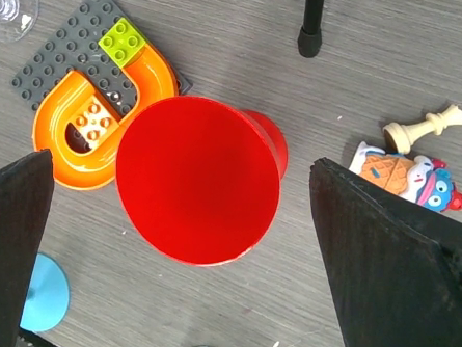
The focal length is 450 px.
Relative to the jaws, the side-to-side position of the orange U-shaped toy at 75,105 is 9.5 cm left.
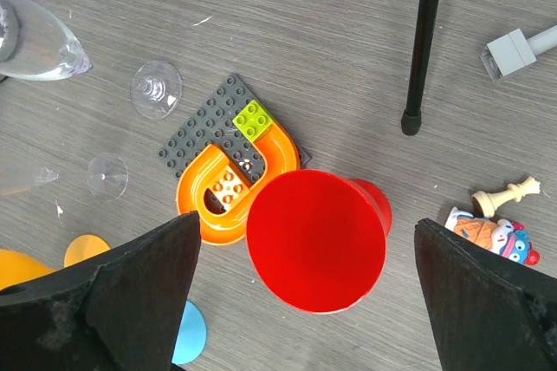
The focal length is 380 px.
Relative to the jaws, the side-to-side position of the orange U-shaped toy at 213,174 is 9.8 cm left.
